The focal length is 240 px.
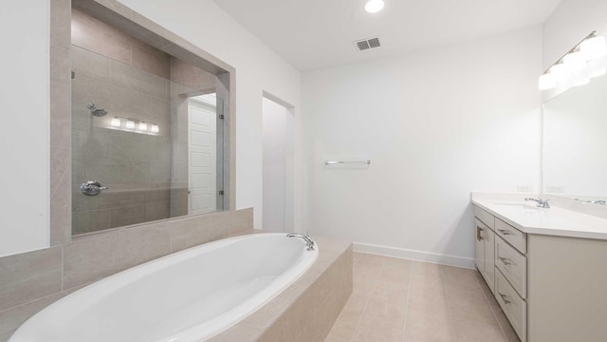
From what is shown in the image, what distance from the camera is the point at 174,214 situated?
1836 millimetres

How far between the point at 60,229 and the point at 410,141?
292cm

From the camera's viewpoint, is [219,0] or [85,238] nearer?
[85,238]

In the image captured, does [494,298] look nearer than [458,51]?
Yes

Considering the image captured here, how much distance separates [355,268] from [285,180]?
1.37 m

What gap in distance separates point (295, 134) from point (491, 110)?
2.15 metres

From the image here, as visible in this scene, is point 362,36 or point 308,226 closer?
point 362,36

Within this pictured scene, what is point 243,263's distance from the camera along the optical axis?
6.02 feet

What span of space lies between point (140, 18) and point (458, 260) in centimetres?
338

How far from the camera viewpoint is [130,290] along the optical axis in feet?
3.89

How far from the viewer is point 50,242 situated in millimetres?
1097

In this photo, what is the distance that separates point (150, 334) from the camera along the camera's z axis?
1.24m

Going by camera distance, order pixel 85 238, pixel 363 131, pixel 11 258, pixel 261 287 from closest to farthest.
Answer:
pixel 11 258 < pixel 85 238 < pixel 261 287 < pixel 363 131

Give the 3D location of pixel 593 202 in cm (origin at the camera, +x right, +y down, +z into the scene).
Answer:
(184, 20, 152)

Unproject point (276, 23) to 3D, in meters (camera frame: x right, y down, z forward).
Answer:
(-0.25, -1.37, 2.23)

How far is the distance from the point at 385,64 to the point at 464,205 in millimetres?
1806

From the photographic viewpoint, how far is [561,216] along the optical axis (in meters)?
1.54

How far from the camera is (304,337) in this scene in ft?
3.87

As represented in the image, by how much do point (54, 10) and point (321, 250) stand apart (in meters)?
1.95

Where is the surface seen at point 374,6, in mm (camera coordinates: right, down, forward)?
(579, -1348, 1962)

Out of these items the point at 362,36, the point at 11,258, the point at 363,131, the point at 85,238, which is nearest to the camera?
the point at 11,258

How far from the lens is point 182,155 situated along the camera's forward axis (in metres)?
2.21

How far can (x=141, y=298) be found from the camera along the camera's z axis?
124 centimetres
